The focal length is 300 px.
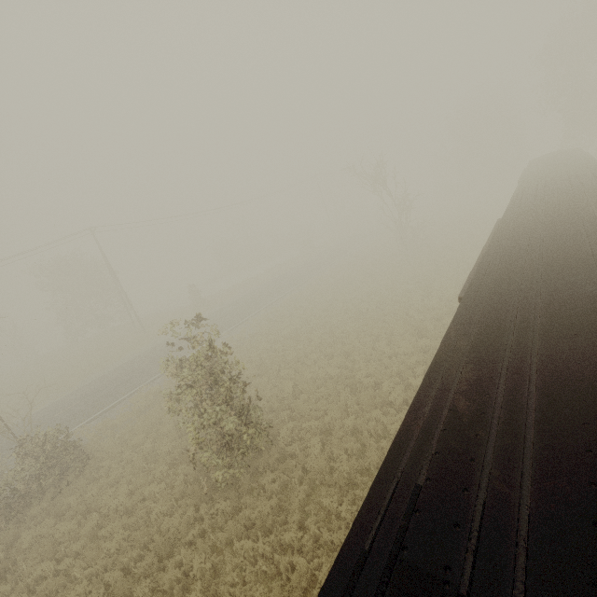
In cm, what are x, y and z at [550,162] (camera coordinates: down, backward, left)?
(-930, -2045, -1729)

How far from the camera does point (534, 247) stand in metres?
7.35

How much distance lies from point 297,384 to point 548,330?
12.3 m

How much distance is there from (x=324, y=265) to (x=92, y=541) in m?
31.2

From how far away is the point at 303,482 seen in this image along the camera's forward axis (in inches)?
372

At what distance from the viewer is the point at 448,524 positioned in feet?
8.14

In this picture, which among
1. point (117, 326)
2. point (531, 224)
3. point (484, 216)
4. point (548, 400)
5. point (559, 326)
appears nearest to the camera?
point (548, 400)

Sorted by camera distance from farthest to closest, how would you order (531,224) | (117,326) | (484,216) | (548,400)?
(117,326) > (484,216) > (531,224) > (548,400)

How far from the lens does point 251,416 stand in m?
9.48

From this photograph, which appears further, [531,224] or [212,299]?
[212,299]

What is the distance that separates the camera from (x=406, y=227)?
2811 centimetres

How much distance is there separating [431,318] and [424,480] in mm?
15300

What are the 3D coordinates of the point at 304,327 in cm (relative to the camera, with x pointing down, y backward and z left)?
(207, -2108, -43)

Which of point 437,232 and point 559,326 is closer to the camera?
point 559,326

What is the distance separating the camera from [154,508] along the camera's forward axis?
10016 mm

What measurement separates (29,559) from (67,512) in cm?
164

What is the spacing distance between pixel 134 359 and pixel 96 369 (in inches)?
181

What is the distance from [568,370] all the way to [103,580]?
1254cm

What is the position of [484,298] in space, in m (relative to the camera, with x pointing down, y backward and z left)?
(-0.01, -5.95, -3.71)

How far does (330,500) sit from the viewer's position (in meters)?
8.52

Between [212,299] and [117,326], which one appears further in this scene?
[117,326]

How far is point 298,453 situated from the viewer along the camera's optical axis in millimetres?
10812
